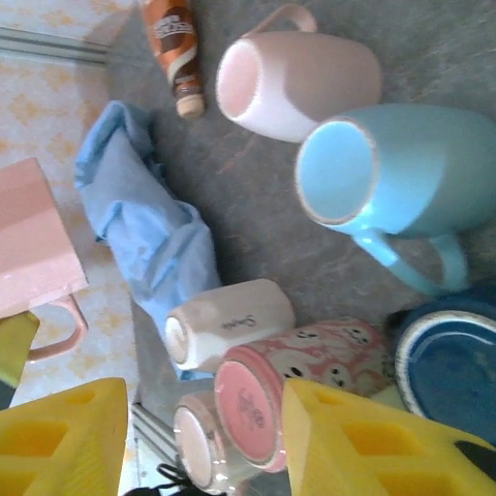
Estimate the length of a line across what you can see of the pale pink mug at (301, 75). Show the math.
True span ~ 8.2 cm
Endpoints: (265, 135), (327, 35)
Span in pixels = sqrt((327 - 265)**2 + (135 - 35)**2) = 118 px
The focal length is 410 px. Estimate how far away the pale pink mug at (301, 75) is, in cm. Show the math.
Distance = focal length * true span / span in pixels = 410 * 8.2 / 118 = 28.5 cm
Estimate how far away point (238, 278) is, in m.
0.476
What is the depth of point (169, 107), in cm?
58.3
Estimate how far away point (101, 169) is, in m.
0.591
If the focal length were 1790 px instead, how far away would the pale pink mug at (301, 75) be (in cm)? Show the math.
Distance = focal length * true span / span in pixels = 1790 * 8.2 / 118 = 124.4 cm
